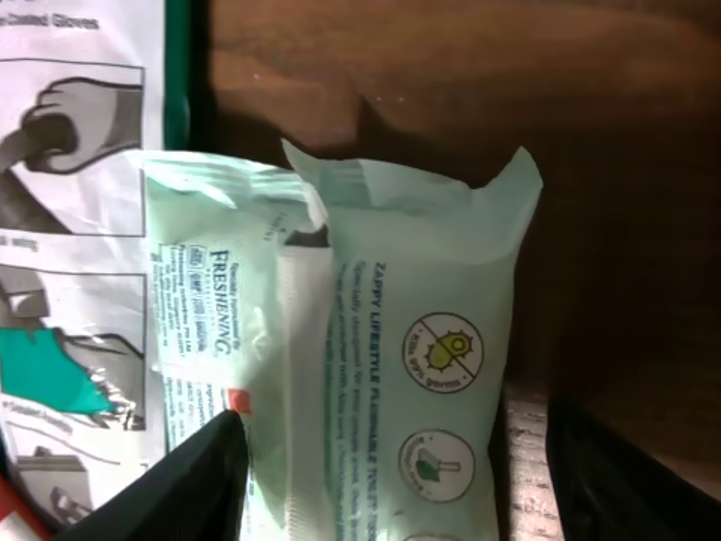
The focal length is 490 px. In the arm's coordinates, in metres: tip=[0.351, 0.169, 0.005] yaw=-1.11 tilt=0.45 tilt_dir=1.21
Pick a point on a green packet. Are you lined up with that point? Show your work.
Green packet: at (419, 346)
Where the gripper would land: (383, 447)
Error right in the image ≈ 0.008 m
Error up in the image ≈ 0.022 m
Image right, in the arm's axes = (cos(yaw), sin(yaw)) = (cos(-1.11), sin(-1.11)) = (0.445, -0.896)
Image up, in the arm's axes = (-sin(yaw), cos(yaw)) = (0.896, 0.445)
Move = error right × image right + error up × image up = 0.008 × (0.445, -0.896) + 0.022 × (0.896, 0.445) = (0.023, 0.003) m
New position = tip + move = (0.351, 0.169) + (0.023, 0.003) = (0.374, 0.172) m
Distance to move = √(0.023² + 0.003²) = 0.023 m
Lined up (within 0.02 m)? 0.023 ≥ 0.02, so no
